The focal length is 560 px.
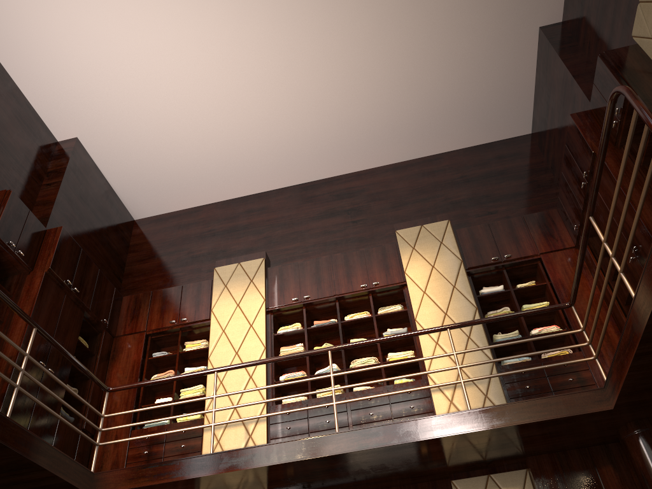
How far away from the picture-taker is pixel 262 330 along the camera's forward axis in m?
5.74

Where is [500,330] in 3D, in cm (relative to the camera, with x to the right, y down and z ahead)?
(172, 85, 558)

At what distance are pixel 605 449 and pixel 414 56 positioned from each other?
4338 mm

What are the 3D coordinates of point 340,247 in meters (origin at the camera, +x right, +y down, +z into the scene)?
(0.17, 0.03, 6.73)

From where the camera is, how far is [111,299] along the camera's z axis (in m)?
6.25

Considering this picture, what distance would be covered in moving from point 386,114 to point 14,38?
4.12 m

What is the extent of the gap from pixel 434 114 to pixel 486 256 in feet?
6.84

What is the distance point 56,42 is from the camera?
5872mm

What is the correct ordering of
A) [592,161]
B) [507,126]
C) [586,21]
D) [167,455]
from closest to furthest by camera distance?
[592,161], [167,455], [586,21], [507,126]

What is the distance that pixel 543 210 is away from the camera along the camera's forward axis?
6.43 m

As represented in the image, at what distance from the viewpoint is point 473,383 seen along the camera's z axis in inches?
193

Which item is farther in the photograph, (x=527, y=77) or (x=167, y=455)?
(x=527, y=77)

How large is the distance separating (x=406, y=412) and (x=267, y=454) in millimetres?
1395

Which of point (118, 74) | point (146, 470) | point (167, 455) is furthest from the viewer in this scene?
point (118, 74)

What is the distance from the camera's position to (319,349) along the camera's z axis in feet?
15.2

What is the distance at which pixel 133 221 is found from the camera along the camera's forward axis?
782 cm

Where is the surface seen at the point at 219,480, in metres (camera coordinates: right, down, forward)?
(-0.79, 1.75, 4.20)

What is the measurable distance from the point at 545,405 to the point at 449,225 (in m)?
2.56

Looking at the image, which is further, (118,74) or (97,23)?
(118,74)

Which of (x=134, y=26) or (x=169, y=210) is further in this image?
(x=169, y=210)

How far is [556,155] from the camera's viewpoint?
6489mm

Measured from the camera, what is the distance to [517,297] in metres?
5.68

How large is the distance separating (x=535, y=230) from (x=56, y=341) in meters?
4.59
